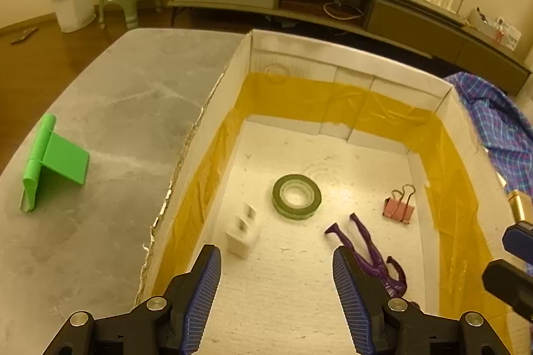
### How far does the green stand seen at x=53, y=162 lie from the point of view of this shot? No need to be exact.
Roughly 0.22 meters from the viewpoint.

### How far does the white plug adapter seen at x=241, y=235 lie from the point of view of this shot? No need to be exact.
Roughly 0.20 meters from the viewpoint.

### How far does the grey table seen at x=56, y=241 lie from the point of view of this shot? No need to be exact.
Roughly 0.21 meters from the viewpoint.

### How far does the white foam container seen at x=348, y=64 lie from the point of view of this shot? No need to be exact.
Roughly 0.24 meters from the viewpoint.

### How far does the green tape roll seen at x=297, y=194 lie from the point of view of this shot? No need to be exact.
Roughly 0.27 meters from the viewpoint.

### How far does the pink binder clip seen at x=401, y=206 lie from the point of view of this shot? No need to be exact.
Roughly 0.26 meters from the viewpoint.

